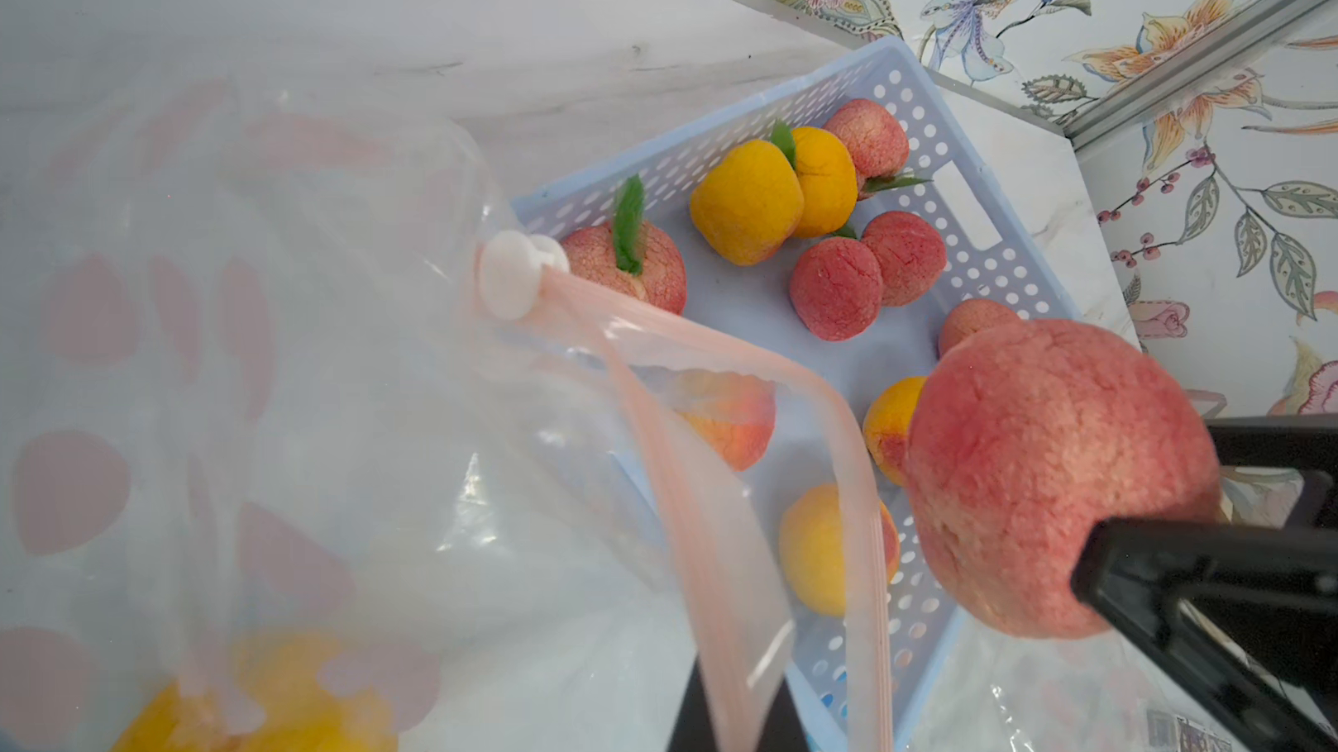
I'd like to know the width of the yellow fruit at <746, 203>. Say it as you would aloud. Six centimetres
